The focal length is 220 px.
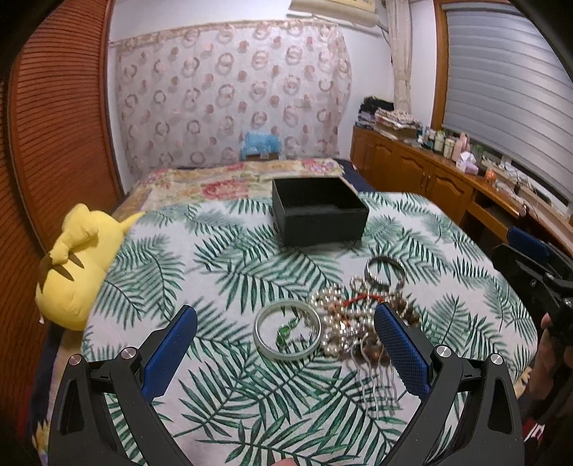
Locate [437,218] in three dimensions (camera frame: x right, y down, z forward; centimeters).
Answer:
(34.4, -5.9, 41.6)

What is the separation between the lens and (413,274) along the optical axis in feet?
0.931

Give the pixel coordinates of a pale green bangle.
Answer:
[287,329]

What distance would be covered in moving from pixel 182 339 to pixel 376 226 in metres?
0.365

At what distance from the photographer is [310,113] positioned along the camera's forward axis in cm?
188.7

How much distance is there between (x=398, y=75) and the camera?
146.5cm

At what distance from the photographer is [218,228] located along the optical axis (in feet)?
1.161

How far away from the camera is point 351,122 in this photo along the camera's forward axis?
6.675 ft

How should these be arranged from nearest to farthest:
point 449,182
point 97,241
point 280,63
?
1. point 97,241
2. point 449,182
3. point 280,63

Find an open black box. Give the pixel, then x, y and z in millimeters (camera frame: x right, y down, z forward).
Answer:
(319,215), at (44, -38, 294)

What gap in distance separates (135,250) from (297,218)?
0.876 ft

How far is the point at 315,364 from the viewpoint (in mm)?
189

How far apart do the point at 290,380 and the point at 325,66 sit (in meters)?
2.361

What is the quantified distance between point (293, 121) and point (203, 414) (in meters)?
2.242

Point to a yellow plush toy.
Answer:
[77,262]

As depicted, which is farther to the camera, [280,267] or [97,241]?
[97,241]

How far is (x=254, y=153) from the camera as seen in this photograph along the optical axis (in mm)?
1925

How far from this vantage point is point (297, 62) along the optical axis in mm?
1553

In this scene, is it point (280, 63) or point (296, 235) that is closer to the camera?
point (296, 235)

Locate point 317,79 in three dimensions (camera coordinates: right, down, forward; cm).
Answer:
(29.9, -158.4, 167.5)
